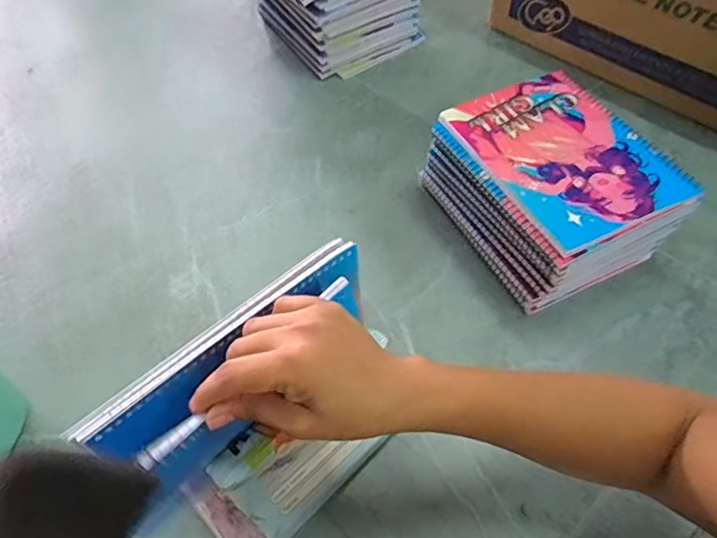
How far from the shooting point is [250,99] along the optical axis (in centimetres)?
75.9

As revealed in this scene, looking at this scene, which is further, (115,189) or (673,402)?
(115,189)

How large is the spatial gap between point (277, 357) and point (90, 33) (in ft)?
2.727

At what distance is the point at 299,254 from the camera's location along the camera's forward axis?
586 mm

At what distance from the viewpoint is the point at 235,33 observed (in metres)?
0.864

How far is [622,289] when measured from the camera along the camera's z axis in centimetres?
55.4

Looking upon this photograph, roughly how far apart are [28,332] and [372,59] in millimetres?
550

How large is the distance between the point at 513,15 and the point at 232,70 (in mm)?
410

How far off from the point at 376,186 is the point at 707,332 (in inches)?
14.33

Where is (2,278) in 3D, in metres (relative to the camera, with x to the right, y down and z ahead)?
(-0.381, 0.010, 0.579)

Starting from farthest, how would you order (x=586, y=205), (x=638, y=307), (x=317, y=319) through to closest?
1. (x=638, y=307)
2. (x=586, y=205)
3. (x=317, y=319)

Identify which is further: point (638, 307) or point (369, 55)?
point (369, 55)

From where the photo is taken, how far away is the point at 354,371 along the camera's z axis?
29.5cm

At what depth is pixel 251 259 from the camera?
58.3 centimetres

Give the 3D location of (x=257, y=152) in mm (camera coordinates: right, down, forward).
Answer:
(-128, -147, 687)

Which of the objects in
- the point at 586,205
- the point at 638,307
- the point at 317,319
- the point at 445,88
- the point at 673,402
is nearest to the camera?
the point at 317,319

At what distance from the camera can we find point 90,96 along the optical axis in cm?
79.0

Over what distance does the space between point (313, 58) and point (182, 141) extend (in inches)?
8.34

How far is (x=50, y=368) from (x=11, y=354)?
0.045 metres

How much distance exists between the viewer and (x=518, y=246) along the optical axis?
1.654ft

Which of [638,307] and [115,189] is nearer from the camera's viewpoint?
[638,307]

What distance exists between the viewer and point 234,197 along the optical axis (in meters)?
0.639

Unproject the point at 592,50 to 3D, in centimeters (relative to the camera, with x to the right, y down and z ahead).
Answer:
(30.8, -28.7, 73.3)
